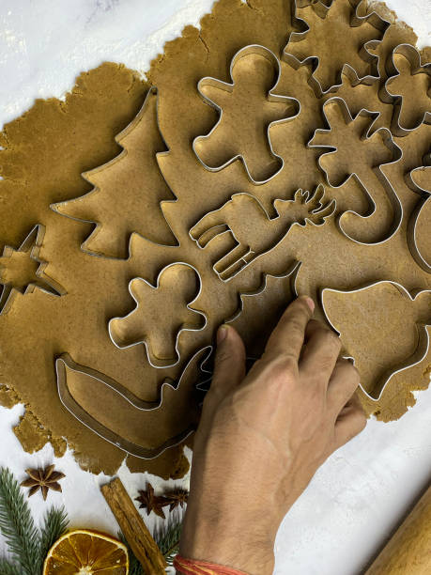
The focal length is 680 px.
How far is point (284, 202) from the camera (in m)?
0.474
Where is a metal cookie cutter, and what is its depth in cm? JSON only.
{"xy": [125, 396], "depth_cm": 45.8}
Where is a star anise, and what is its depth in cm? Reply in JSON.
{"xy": [42, 480], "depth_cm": 46.0}
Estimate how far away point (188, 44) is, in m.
0.471
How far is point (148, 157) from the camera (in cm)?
46.3
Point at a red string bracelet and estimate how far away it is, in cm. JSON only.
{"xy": [203, 567], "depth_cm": 39.6}
